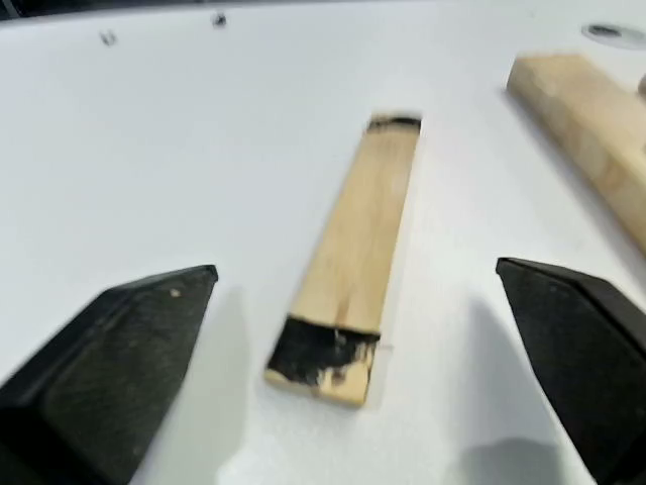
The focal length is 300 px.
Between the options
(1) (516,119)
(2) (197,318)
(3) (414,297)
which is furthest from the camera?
(1) (516,119)

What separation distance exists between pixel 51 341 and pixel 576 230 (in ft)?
0.575

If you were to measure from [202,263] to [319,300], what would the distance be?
0.188ft

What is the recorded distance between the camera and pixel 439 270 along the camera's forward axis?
0.122 meters

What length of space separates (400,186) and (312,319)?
72mm

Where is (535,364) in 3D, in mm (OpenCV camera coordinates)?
(52, 27, 78)

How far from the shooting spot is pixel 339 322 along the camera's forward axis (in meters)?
0.092

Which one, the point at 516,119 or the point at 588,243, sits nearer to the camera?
the point at 588,243

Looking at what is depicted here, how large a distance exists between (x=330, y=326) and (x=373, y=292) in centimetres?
1.8

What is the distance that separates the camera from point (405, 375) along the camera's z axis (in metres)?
0.097

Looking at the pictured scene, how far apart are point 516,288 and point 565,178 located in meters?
0.103

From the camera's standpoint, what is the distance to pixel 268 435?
8.7 cm

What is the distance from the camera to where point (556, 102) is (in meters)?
0.164

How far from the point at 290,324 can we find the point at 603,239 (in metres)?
0.134

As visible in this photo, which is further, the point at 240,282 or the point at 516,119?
the point at 516,119

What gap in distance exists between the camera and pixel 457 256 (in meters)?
0.126

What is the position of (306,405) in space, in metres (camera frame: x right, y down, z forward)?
(-0.007, 0.044, 0.092)

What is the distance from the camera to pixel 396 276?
119 millimetres

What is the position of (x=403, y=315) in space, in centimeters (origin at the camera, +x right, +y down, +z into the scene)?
(2.6, 2.0, 10.9)

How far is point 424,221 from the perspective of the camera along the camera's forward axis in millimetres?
135

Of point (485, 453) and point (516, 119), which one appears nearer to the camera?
point (485, 453)

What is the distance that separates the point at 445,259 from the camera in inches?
4.92

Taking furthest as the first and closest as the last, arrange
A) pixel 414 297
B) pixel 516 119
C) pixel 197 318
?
pixel 516 119
pixel 414 297
pixel 197 318
